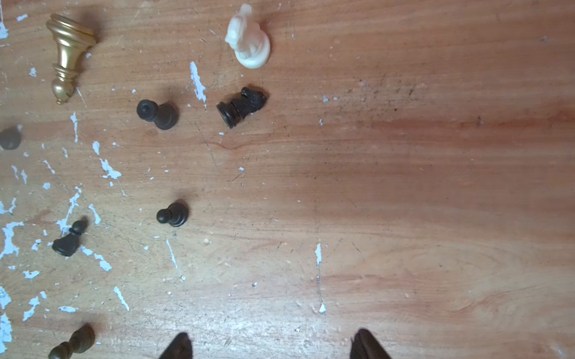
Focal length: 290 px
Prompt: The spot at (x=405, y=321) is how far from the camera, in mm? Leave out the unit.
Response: 189

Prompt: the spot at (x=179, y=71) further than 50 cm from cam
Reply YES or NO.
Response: NO

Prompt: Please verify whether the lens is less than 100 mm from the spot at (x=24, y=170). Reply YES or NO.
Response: NO

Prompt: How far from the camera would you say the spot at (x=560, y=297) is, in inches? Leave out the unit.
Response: 7.1

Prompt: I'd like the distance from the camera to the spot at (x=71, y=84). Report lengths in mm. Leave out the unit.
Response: 214

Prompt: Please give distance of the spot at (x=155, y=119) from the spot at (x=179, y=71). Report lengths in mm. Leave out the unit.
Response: 41

